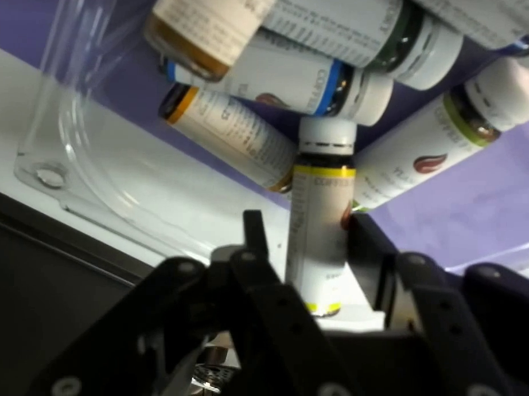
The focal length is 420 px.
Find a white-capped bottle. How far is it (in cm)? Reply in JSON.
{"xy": [500, 98], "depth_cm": 13.4}
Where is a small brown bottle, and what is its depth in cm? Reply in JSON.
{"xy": [204, 19], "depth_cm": 9.6}
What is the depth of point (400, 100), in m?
0.158
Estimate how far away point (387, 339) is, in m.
0.095
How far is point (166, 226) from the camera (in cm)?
27.1
